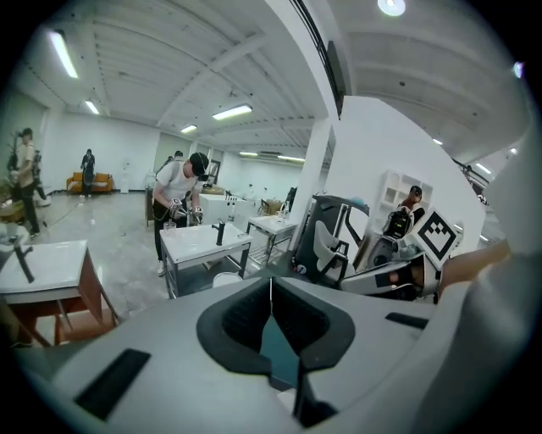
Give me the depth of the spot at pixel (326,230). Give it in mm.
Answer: Depth: 1380 mm.
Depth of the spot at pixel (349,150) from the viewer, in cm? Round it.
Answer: 259 cm.
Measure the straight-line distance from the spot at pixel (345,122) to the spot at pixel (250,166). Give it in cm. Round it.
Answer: Best guess: 466 cm.
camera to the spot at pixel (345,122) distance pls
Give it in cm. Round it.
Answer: Roughly 254 cm.
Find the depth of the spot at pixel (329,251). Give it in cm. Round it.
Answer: Its depth is about 101 cm.
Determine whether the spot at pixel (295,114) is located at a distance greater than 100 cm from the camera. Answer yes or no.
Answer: Yes.
